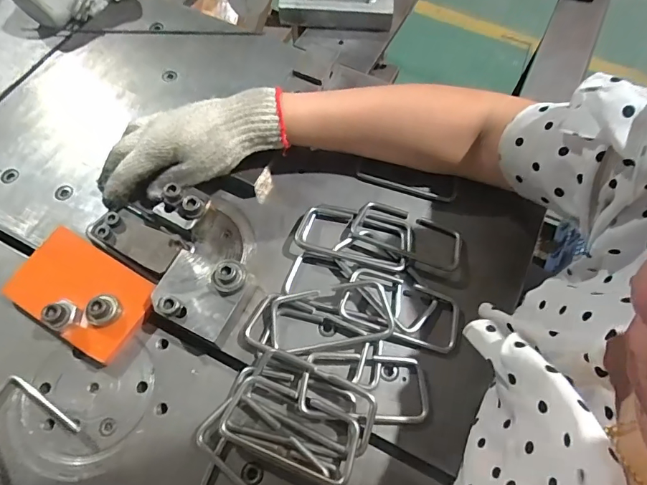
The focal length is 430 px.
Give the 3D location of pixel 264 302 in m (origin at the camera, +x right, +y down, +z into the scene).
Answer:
(-0.053, 0.054, 0.383)

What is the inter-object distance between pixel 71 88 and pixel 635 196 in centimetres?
56.5

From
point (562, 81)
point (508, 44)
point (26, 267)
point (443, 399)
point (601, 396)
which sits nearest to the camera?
point (601, 396)

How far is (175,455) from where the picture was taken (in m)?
0.339

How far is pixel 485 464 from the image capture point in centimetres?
29.0

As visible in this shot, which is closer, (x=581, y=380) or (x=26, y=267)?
(x=581, y=380)

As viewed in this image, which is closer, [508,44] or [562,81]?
[562,81]

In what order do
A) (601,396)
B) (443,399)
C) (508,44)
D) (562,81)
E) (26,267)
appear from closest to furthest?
(601,396), (443,399), (26,267), (562,81), (508,44)

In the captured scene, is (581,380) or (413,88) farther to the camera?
(413,88)

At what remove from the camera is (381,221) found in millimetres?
421

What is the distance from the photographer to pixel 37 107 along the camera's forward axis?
1.588ft

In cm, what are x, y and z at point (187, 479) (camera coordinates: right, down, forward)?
(-10.5, 18.3, 33.3)

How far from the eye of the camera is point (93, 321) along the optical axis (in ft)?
1.188

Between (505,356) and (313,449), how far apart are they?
164 mm

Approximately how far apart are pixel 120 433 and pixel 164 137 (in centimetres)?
25.1

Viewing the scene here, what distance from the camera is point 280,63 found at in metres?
0.525

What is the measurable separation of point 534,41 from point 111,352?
2.154 meters

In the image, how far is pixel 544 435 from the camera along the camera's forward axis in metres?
0.251

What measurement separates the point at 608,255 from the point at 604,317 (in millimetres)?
73

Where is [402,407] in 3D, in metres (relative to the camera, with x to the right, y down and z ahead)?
(0.066, 0.137, 0.353)

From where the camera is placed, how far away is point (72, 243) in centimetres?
40.0

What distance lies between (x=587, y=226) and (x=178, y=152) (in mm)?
345

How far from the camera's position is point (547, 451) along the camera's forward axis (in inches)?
9.59
